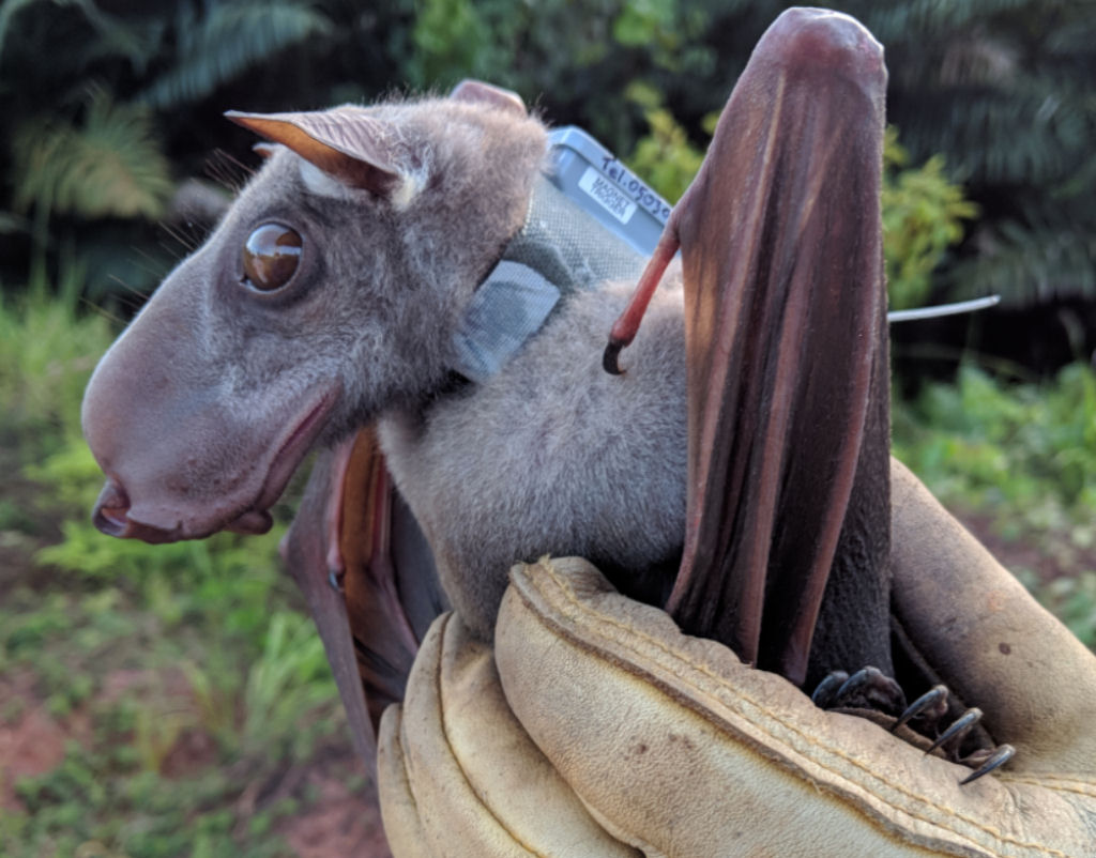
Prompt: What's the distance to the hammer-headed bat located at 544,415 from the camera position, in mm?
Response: 286 mm

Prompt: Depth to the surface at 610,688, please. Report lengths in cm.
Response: 26 cm

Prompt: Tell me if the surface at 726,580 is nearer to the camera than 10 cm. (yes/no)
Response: No

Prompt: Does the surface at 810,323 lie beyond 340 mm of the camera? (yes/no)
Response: No

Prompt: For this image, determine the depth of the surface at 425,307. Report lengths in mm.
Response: 298 mm

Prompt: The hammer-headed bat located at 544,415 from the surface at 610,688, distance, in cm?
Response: 6 cm

